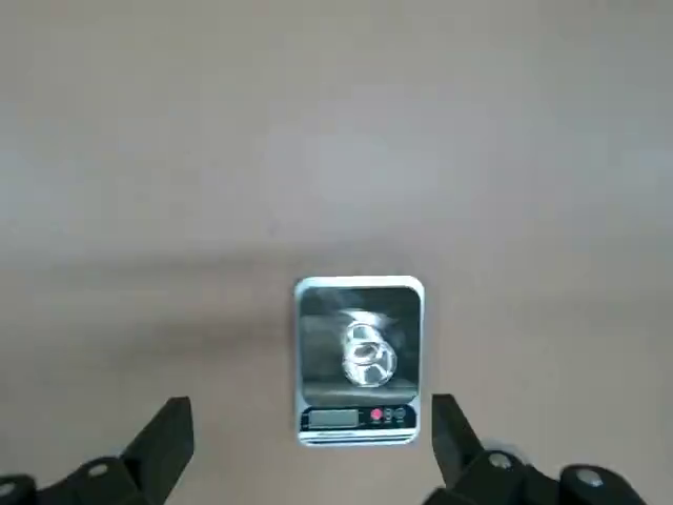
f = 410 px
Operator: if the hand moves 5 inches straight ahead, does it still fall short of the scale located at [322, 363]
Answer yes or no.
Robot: Yes.
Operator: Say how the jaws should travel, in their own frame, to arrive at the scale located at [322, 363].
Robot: 0.4 inches to the left / 4.2 inches down / 12.0 inches forward.
